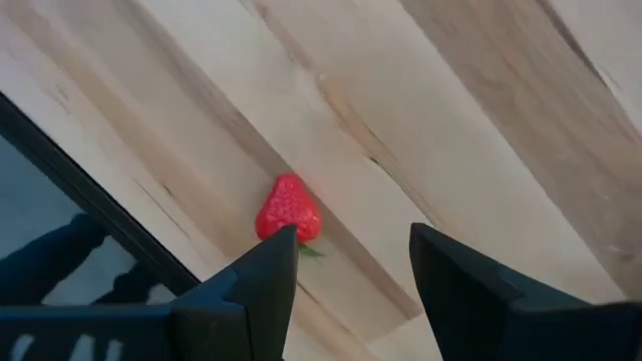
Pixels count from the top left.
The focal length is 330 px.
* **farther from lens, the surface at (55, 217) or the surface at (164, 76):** surface at (55, 217)
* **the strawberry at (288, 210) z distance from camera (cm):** 15.1
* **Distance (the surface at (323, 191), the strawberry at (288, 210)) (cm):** 2.9
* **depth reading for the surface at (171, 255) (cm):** 19.9
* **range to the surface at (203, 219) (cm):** 18.8
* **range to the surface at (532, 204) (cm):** 16.2
